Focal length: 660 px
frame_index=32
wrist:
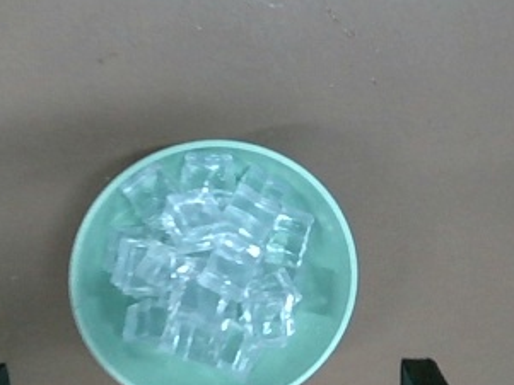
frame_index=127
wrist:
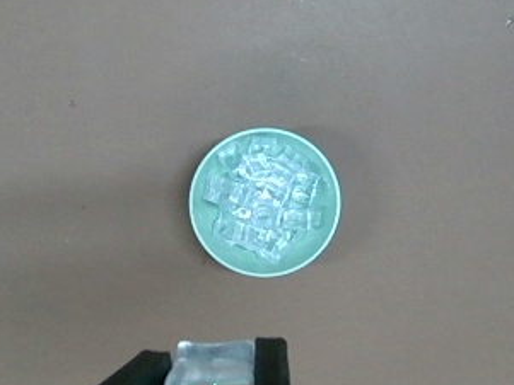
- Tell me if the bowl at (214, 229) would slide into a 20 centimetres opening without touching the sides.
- Yes.
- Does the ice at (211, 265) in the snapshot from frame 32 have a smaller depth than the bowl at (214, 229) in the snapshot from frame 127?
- Yes.
